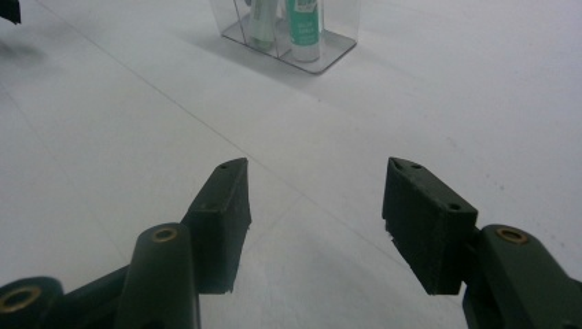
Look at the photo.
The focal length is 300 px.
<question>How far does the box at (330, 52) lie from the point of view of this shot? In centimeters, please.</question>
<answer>approximately 24.3 centimeters</answer>
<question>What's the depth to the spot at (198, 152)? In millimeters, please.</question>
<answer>approximately 203 millimeters</answer>
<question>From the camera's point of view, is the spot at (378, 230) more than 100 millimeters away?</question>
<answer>yes</answer>
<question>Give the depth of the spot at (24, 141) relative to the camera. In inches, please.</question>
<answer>approximately 9.2 inches</answer>
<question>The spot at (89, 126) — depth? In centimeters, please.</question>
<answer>approximately 23.4 centimeters</answer>
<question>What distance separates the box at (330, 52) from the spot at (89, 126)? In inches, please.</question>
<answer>approximately 7.9 inches</answer>
